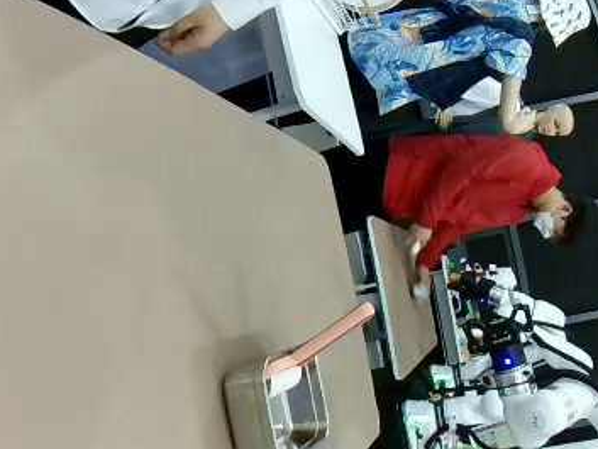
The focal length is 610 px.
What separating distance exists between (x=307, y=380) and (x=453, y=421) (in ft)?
4.862

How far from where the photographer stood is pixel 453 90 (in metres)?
2.080

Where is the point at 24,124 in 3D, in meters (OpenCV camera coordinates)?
(-0.211, -0.082, 0.443)

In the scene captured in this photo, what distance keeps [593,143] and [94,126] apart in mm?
3980

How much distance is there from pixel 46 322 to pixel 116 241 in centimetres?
12.5

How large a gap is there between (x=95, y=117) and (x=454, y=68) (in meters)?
1.695

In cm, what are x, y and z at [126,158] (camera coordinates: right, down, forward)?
(-16.4, -6.5, 57.0)

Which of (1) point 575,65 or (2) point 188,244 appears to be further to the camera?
(1) point 575,65

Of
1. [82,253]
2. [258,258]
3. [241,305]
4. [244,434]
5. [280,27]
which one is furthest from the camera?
[280,27]

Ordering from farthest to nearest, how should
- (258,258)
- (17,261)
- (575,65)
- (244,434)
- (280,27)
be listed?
(575,65), (280,27), (258,258), (244,434), (17,261)

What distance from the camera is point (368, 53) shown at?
2.064m

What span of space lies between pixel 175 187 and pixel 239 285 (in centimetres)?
16.0

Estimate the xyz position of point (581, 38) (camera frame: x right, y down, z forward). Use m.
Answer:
(1.963, -1.333, 3.863)

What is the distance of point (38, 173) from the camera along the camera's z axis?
0.446m

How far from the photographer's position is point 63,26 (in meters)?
0.516

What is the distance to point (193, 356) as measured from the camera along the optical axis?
603 millimetres

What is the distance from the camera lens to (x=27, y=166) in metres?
0.435

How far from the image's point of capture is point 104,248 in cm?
50.5

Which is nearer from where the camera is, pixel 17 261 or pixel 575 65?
pixel 17 261

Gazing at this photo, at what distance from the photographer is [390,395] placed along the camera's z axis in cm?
207.7

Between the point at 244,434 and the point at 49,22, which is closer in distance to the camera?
the point at 49,22

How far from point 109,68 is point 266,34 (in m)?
0.788

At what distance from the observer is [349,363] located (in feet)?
3.661
